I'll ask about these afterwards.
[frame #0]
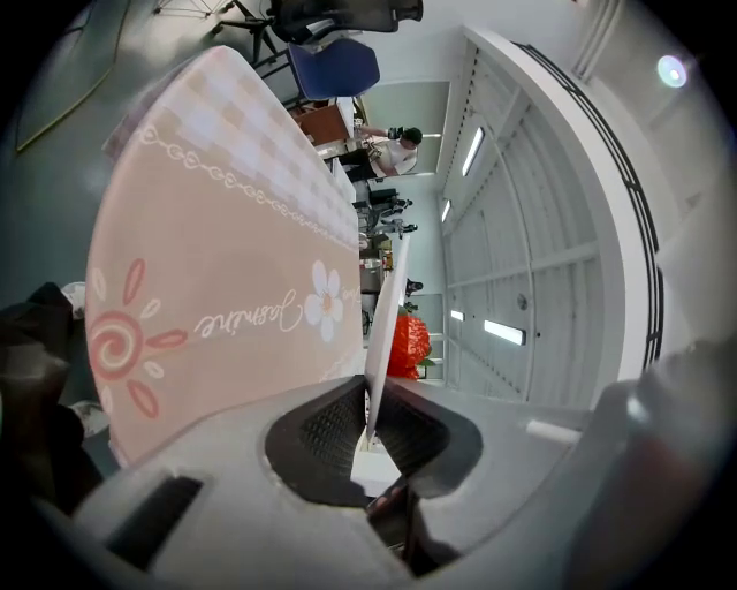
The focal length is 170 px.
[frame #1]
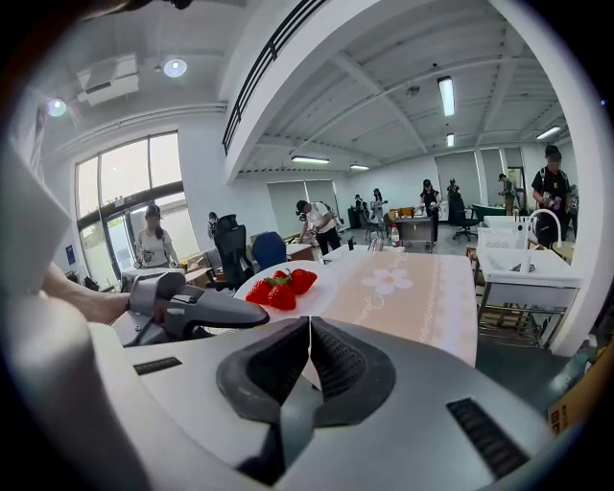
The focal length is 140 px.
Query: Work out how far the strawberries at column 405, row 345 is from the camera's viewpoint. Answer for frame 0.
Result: 0.11 metres
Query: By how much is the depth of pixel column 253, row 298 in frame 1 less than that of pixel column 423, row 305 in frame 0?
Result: 4.68 metres
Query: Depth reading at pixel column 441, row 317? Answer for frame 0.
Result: 4.80 metres
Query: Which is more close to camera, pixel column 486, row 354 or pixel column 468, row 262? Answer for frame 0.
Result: Pixel column 486, row 354
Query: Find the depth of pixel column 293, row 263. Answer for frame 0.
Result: 0.27 metres
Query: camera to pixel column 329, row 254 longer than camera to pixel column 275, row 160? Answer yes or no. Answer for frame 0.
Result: Yes
